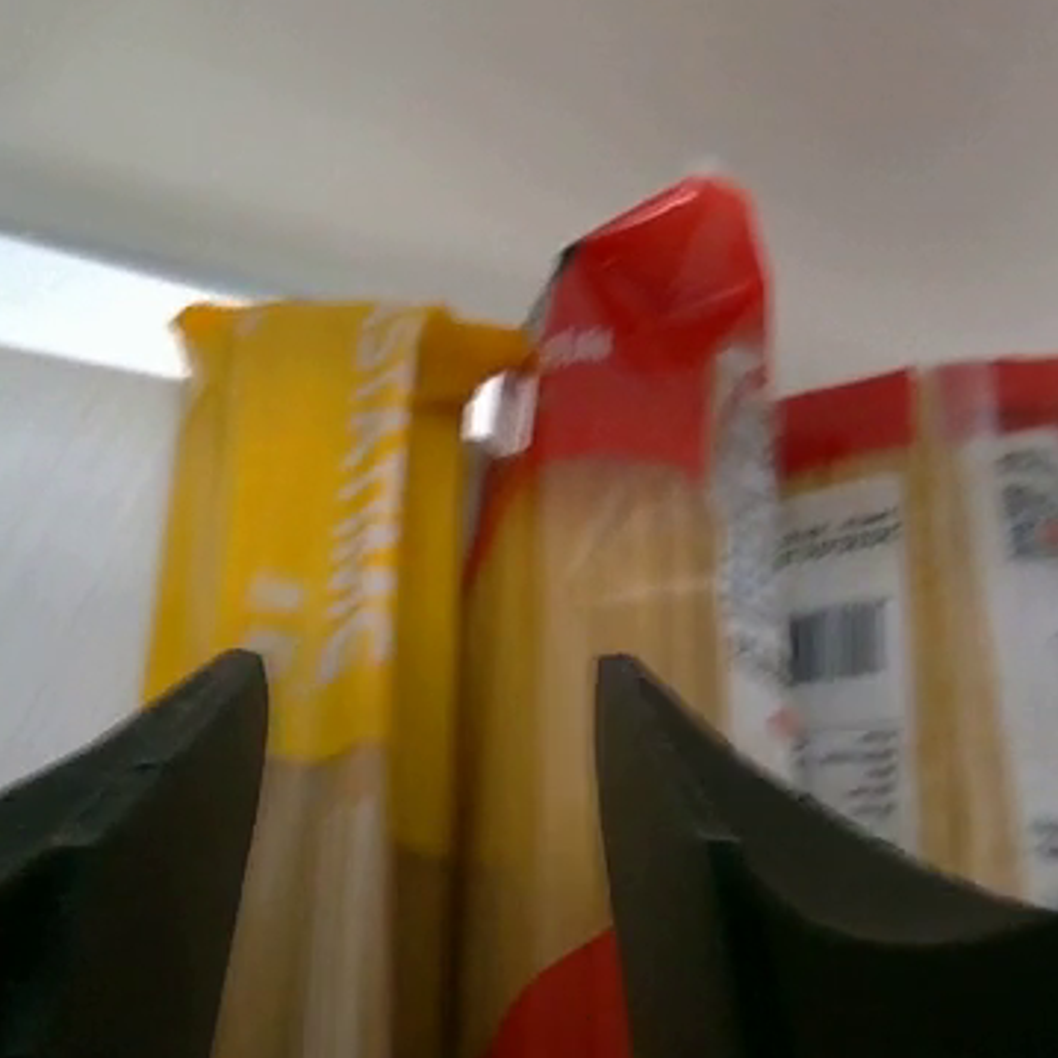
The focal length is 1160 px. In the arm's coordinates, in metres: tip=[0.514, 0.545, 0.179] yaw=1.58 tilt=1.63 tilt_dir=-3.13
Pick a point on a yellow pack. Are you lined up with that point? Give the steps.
Yellow pack: pixel (313, 576)
Where the gripper would land if it went straight down: (422, 844)
Error right in the image ~ -0.021 m
Error up in the image ~ 0.048 m
Image right, in the arm's axes = (cos(yaw), sin(yaw)) = (cos(1.58), sin(1.58)) = (-0.009, 1.000)
Image up, in the arm's axes = (-sin(yaw), cos(yaw)) = (-1.000, -0.009)
Move = error right * image right + error up * image up = -0.021 * (-0.009, 1.000) + 0.048 * (-1.000, -0.009) = (-0.048, -0.021) m
Target = tip + move = (0.514, 0.545) + (-0.048, -0.021) = (0.466, 0.524) m
Distance to move = sqrt((-0.048)**2 + (-0.021)**2) = 0.052 m
Lined up (within 0.02 m)? 0.052 >= 0.02, so no
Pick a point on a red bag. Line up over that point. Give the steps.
Red bag: pixel (638, 425)
Where the gripper would land if it went straight down: (422, 844)
Error right in the image ~ 0.042 m
Error up in the image ~ 0.093 m
Image right, in the arm's axes = (cos(yaw), sin(yaw)) = (cos(1.58), sin(1.58)) = (-0.009, 1.000)
Image up, in the arm's axes = (-sin(yaw), cos(yaw)) = (-1.000, -0.009)
Move = error right * image right + error up * image up = 0.042 * (-0.009, 1.000) + 0.093 * (-1.000, -0.009) = (-0.093, 0.041) m
Target = tip + move = (0.514, 0.545) + (-0.093, 0.041) = (0.421, 0.586) m
Distance to move = sqrt((-0.093)**2 + 0.041**2) = 0.102 m
Lined up before the move (within 0.02 m)? 0.102 >= 0.02, so no
